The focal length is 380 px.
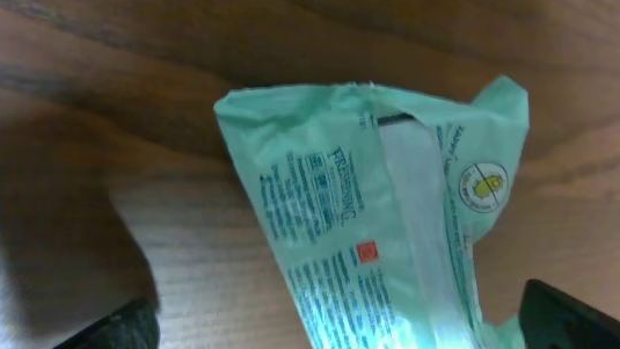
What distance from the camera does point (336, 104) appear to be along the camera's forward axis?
0.093 meters

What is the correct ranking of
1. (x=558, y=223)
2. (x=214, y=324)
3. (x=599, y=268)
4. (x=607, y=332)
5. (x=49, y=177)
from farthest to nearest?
(x=599, y=268) > (x=558, y=223) > (x=214, y=324) > (x=49, y=177) > (x=607, y=332)

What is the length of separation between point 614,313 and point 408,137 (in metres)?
0.263

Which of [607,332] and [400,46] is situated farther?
[400,46]

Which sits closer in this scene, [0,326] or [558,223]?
[0,326]

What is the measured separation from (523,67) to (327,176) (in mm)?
111

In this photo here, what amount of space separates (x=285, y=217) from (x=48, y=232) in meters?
0.056

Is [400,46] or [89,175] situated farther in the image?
[400,46]

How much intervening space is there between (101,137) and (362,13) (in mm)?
79

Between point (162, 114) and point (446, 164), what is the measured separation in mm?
72

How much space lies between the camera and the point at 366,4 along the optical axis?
0.372 feet

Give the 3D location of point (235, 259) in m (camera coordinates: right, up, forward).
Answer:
(-0.022, -0.025, 0.112)

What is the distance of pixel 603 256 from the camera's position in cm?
21.8

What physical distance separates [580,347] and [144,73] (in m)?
0.108

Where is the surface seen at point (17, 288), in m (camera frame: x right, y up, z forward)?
(-0.068, -0.027, 0.090)

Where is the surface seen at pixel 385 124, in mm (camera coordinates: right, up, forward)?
(18, 12, 90)

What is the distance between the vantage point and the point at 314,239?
0.311 feet

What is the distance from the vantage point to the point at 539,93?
0.158 meters

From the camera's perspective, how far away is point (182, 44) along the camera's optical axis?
0.094 m

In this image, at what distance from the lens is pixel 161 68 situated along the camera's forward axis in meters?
0.093

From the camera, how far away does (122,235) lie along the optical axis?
0.097 meters

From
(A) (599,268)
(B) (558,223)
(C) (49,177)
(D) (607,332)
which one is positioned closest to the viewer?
(D) (607,332)

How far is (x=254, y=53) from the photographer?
4.02 inches
